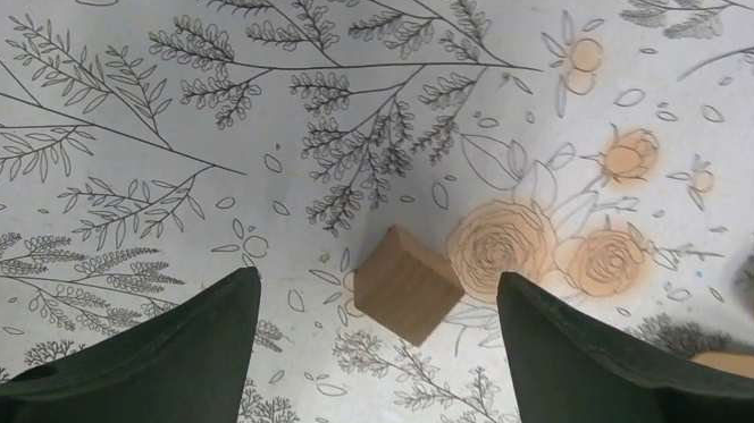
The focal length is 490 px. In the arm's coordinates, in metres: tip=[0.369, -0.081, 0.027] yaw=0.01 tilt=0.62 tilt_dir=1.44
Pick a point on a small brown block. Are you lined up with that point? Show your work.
Small brown block: at (401, 284)
Going straight down, the gripper lands at: (381, 281)
Offset right in the image ≈ 0.006 m
Offset up in the image ≈ 0.001 m
Image right, in the arm's axes = (cos(yaw), sin(yaw)) = (cos(0.01), sin(0.01)) = (1.000, 0.010)
Image up, in the arm's axes = (-sin(yaw), cos(yaw)) = (-0.010, 1.000)
Move = offset right · image right + offset up · image up = 0.006 · (1.000, 0.010) + 0.001 · (-0.010, 1.000) = (0.006, 0.001) m
New position = tip + move = (0.369, -0.081) + (0.006, 0.001) = (0.375, -0.080) m
Distance to move = √(0.006² + 0.001²) = 0.006 m
Lined up (within 0.02 m)? 0.006 < 0.02, so yes
